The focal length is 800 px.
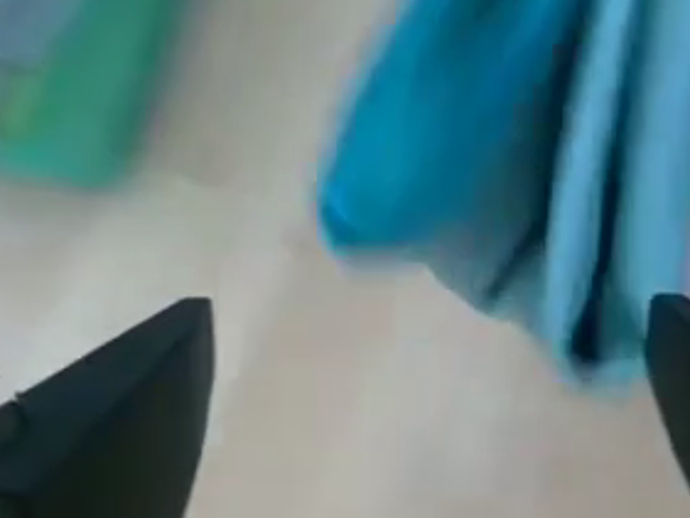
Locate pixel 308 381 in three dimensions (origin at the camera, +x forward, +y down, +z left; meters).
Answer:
(0.285, 0.043, 0.013)

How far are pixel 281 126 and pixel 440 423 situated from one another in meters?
0.129

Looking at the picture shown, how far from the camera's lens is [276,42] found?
32.1 centimetres

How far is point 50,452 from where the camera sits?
0.066 meters

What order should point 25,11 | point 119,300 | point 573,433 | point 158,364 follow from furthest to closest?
1. point 119,300
2. point 25,11
3. point 573,433
4. point 158,364

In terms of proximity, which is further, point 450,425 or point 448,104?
point 450,425

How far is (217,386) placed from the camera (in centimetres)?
29.7

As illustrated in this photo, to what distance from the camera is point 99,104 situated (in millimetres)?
319

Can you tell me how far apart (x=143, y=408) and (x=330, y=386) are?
7.95 inches

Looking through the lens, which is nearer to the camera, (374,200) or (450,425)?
(374,200)

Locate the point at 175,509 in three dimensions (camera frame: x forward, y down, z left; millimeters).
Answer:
(94, 29, 19)

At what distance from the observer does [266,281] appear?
29.9 cm

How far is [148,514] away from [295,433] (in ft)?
0.658

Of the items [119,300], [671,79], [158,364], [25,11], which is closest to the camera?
[158,364]

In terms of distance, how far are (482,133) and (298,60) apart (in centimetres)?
19.2

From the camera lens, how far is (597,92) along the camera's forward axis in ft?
0.427

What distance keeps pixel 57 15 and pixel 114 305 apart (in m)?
0.114

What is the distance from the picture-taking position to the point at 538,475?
0.251m

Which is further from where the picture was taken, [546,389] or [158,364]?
[546,389]

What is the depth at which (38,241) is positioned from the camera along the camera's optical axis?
34.2 centimetres

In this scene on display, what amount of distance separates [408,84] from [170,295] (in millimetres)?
197

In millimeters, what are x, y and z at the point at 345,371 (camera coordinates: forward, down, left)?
(281, 39, 0)

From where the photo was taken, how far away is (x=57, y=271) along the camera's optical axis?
33.5 cm
